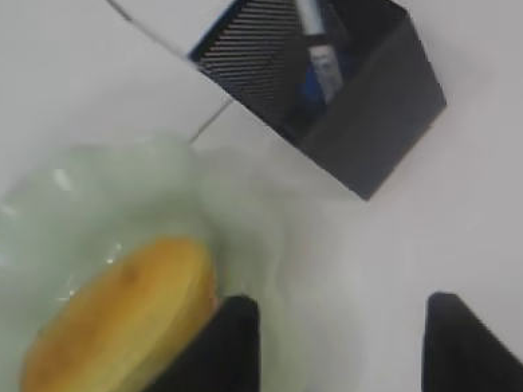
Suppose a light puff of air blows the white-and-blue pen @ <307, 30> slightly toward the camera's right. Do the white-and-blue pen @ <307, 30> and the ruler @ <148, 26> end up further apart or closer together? Further apart.
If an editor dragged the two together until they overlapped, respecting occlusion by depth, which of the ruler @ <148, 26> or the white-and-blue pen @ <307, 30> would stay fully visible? The white-and-blue pen.
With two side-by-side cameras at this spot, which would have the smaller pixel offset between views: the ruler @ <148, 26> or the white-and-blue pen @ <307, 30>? The ruler.
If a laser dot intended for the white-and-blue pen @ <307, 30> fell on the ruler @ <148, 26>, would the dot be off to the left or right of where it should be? Left.
